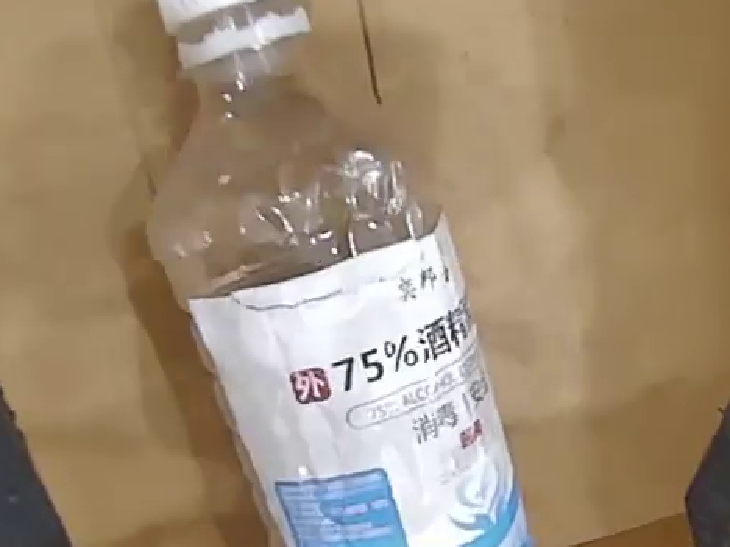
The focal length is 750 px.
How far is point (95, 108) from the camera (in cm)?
18.6
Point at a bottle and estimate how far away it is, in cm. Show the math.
Position in the image: (303, 251)
Endpoints: (207, 359), (456, 260)
Size in the image = √((456 − 207)² + (359 − 260)²) = 268 px
Physical size ≈ 6.0 cm
Depth = focal length × physical size ÷ size in the image = 750 × 6.0 ÷ 268 = 16.8 cm
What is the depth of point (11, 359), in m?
0.201
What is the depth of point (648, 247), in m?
0.225
